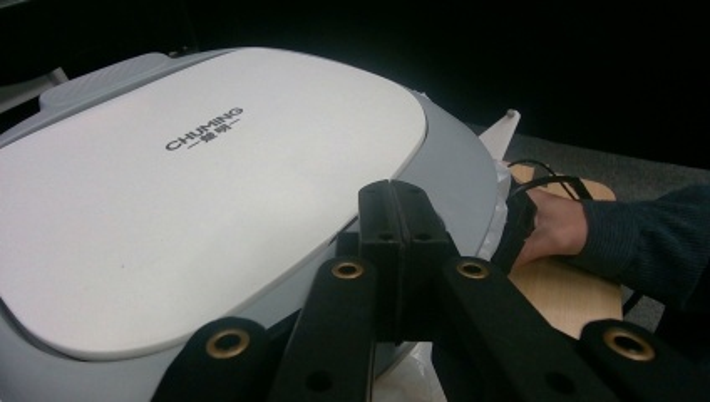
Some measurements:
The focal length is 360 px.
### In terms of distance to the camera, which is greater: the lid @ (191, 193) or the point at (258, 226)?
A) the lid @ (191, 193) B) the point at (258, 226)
A

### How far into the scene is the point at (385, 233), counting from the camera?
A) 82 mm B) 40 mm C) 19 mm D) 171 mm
A

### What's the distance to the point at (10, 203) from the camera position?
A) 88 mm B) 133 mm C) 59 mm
B

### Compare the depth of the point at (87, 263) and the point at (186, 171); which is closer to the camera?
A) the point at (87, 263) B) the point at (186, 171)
A

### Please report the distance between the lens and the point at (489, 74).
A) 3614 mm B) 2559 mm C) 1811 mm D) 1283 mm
D

